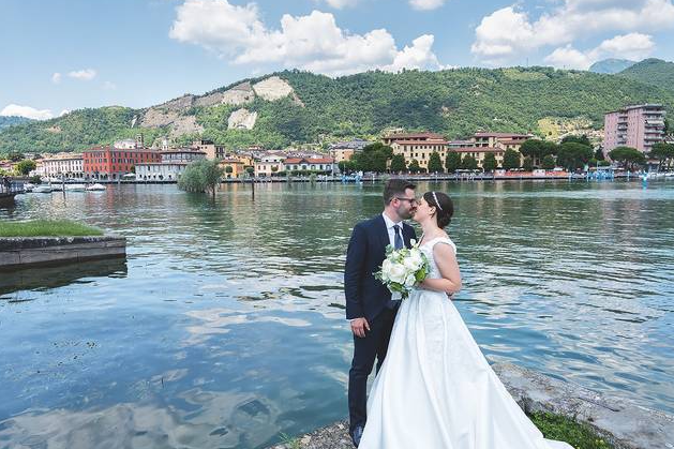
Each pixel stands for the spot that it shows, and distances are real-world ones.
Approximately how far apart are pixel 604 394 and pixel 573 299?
9.19 meters

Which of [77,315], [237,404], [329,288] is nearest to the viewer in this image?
[237,404]

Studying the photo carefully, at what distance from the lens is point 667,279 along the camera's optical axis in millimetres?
16434

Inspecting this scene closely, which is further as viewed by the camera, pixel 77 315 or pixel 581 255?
pixel 581 255

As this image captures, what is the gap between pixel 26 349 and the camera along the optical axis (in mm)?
9991

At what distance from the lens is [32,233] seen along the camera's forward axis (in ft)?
67.3

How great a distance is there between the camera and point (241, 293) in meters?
15.0

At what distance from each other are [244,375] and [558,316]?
8090mm

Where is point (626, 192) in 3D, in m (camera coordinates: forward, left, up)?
(76.69, -46.04, 5.01)

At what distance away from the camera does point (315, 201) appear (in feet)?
220

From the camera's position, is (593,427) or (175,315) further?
(175,315)

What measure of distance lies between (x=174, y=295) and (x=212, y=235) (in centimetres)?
1692

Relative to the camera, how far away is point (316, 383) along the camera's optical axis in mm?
8359

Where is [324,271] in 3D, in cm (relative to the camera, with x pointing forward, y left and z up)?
(1843, 48, -182)

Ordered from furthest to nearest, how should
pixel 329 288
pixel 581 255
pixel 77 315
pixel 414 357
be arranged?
pixel 581 255 → pixel 329 288 → pixel 77 315 → pixel 414 357

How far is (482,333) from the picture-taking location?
1087 centimetres

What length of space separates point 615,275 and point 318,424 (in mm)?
14438

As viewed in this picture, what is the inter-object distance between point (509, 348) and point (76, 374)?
27.3ft

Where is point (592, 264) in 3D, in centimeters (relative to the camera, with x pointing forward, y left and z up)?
(1949, -1032, -163)

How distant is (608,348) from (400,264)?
7740mm

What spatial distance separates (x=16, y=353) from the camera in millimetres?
9812

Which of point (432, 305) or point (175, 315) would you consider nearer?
point (432, 305)

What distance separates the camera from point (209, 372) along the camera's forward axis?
8770 mm
